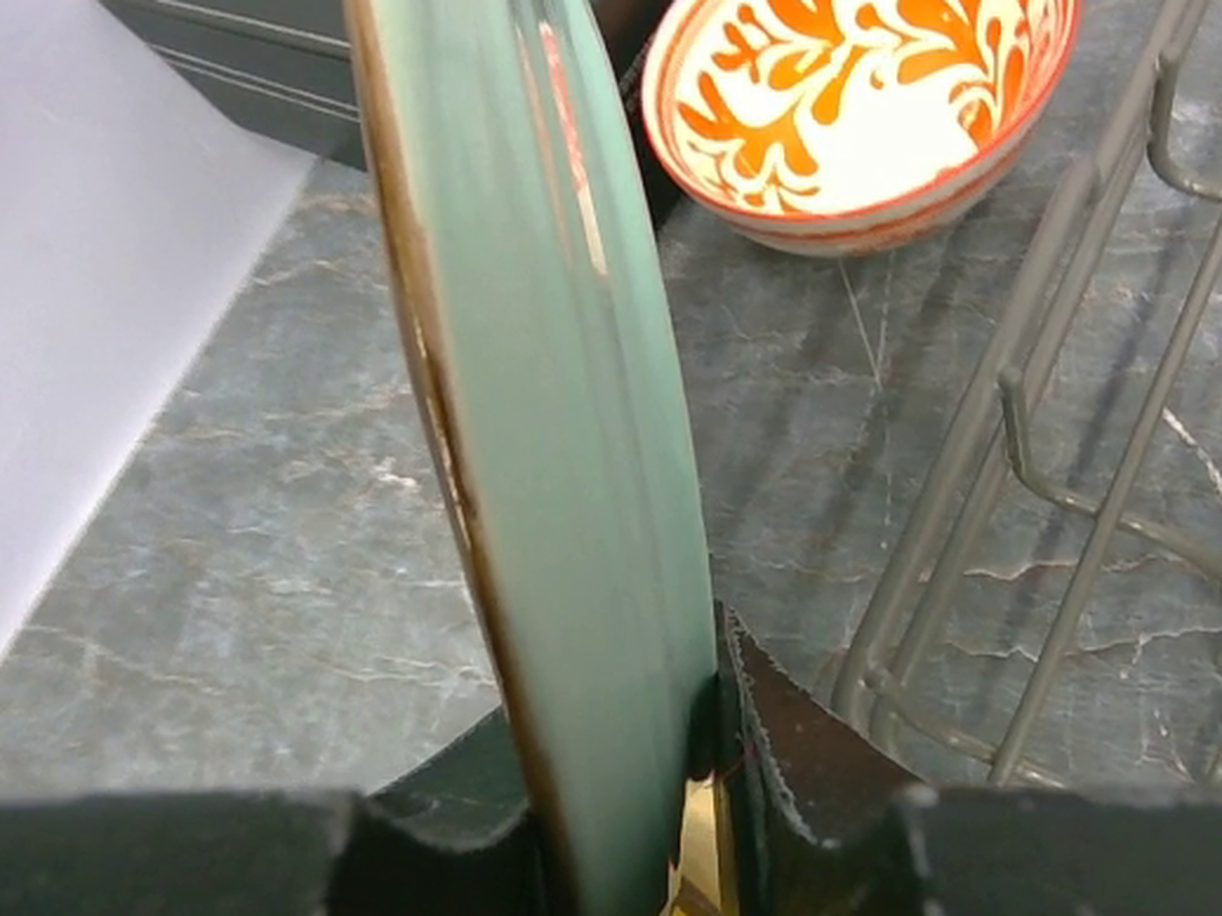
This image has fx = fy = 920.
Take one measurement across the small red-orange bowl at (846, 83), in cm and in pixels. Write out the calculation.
Physical size ~ 11.0 cm
Edge pixels: (641, 94), (1051, 94)
Apparent size = 1051 - 641 = 410 px
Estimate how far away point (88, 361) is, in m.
0.405
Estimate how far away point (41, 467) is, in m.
0.388
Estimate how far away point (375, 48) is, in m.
0.062
